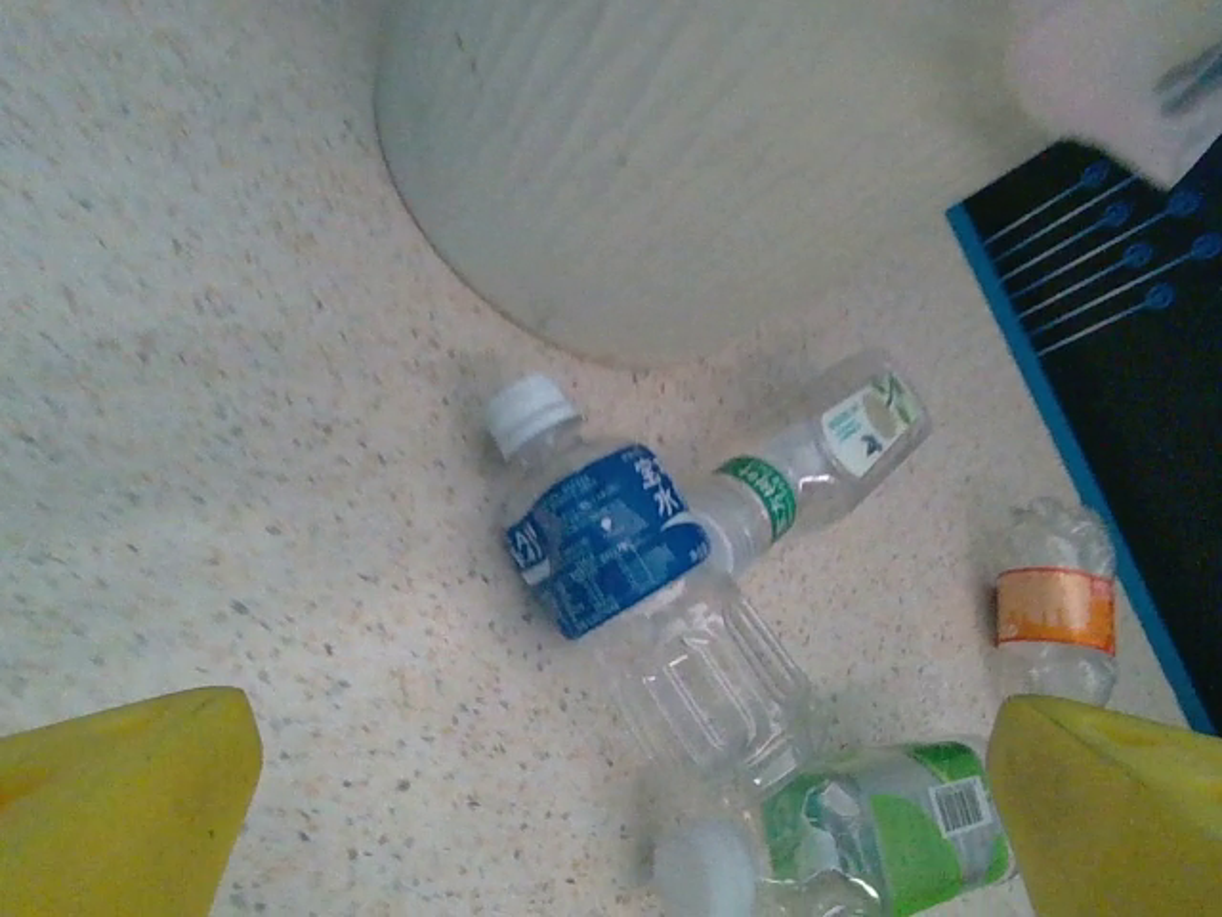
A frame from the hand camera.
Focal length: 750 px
Does the yellow-orange label span less than 0.02 meters in width?
No
Which direction, right or left, would a robot push the yellow-orange label to get it to the white-capped bottle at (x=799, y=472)?
Left
